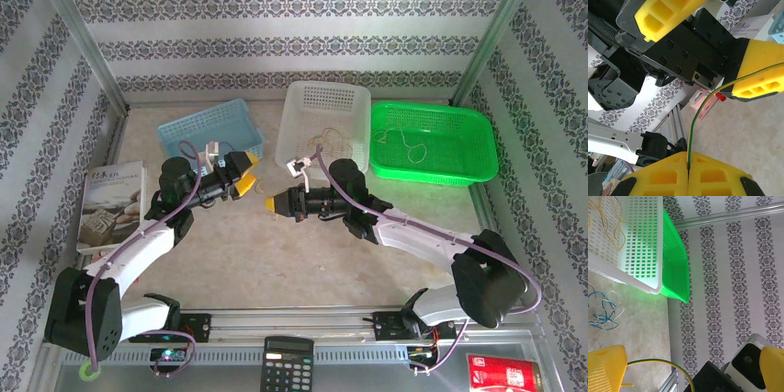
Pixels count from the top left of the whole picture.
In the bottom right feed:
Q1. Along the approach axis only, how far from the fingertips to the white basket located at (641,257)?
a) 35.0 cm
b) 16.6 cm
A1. a

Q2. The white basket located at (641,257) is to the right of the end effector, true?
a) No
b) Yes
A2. a

